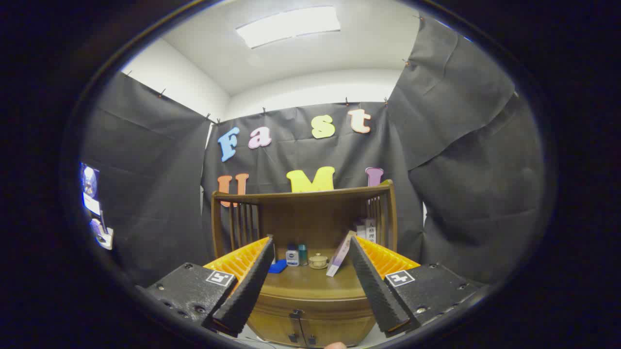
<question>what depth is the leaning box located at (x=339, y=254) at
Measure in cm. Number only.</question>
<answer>51.4</answer>
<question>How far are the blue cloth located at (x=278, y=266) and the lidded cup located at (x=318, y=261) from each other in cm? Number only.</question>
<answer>19.3</answer>
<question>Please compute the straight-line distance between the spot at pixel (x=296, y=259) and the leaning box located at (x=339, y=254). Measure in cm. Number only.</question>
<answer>24.7</answer>
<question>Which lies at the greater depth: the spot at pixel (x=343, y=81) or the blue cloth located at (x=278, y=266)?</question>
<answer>spot at pixel (x=343, y=81)</answer>
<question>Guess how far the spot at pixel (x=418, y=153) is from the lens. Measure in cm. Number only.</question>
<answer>85.9</answer>
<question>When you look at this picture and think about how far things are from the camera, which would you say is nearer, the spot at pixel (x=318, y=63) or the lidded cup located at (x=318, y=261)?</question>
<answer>lidded cup located at (x=318, y=261)</answer>
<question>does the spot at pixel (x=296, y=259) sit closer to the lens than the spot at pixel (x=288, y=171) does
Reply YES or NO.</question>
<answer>YES</answer>
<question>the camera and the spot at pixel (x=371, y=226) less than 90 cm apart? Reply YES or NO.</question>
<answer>YES</answer>
